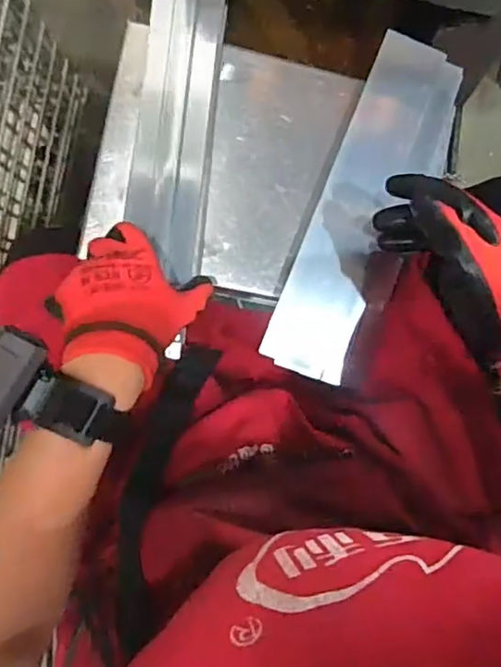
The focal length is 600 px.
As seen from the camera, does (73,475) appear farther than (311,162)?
No

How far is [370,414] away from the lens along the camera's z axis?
50.1cm

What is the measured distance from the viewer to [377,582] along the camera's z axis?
297mm

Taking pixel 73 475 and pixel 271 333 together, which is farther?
pixel 271 333

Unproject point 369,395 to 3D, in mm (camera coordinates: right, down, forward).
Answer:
(104, 53, 513)

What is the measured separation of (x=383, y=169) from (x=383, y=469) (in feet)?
0.902

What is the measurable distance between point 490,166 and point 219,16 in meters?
0.802

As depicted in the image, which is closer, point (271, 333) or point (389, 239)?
point (389, 239)

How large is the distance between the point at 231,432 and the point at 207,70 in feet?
1.044

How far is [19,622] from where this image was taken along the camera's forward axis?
361mm

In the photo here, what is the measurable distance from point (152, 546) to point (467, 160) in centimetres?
102.7

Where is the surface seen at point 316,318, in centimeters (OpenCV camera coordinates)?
(6.2, -1.4, 55.2)

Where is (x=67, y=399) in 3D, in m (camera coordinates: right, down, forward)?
(-0.115, 0.041, 0.399)

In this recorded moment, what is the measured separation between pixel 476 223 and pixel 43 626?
37.4 centimetres

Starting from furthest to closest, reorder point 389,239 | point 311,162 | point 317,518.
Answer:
point 311,162 > point 389,239 > point 317,518

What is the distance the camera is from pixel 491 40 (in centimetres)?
69.8

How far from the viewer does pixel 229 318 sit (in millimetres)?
650

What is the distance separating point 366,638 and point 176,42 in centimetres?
48.7

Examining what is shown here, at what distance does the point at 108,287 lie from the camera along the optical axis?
0.432m

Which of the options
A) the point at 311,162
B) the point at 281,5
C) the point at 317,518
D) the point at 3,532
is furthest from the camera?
the point at 281,5

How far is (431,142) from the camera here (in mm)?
553

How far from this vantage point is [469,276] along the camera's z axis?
391 millimetres

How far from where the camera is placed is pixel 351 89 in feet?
1.855
